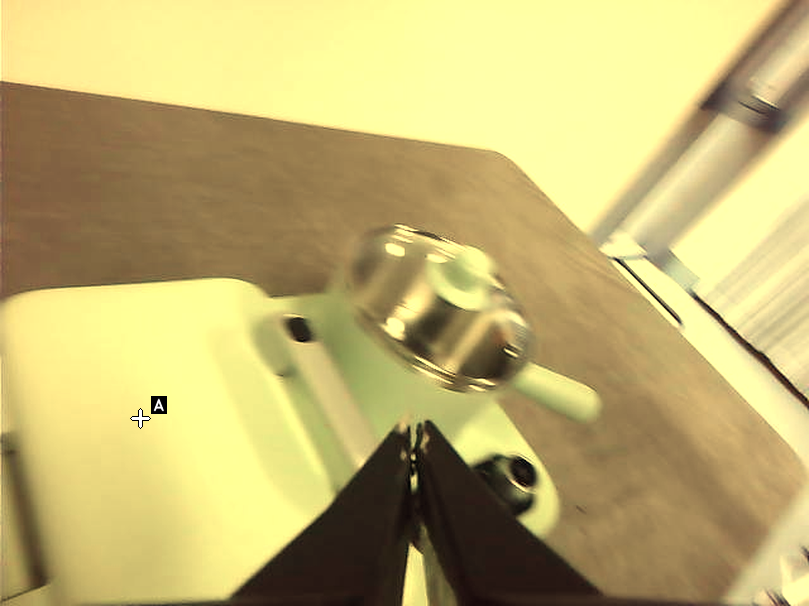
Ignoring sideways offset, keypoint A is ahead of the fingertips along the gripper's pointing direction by 6 inches.
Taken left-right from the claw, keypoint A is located 6 inches to the left.
